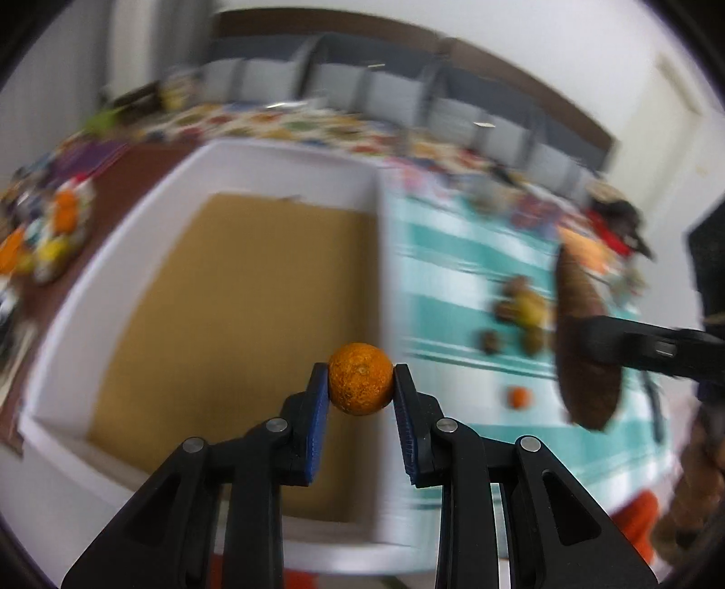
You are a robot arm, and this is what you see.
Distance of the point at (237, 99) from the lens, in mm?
It's 1005 mm away.
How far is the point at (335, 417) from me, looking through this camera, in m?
The camera is 0.262 m from the point at (335, 417).
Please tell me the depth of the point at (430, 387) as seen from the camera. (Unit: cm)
30.9 cm from the camera.
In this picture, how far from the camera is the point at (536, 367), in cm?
That's 36.0 cm.
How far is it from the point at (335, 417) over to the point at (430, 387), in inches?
Just about 4.7 in.
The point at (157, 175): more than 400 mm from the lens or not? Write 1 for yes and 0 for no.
1
